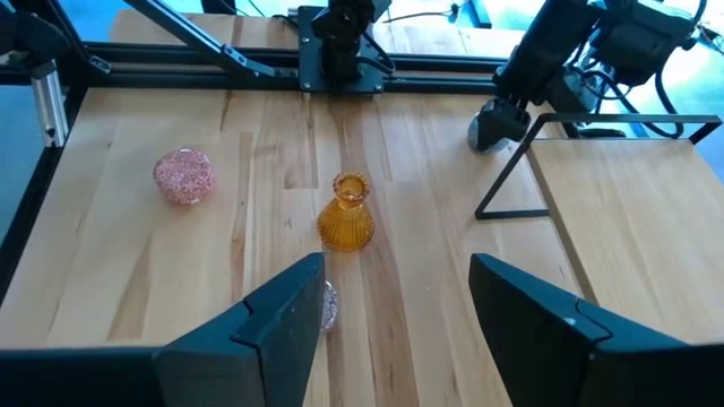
**Question:** the amber flask-shaped candle stick holder how wide
**Answer:** 56 millimetres.

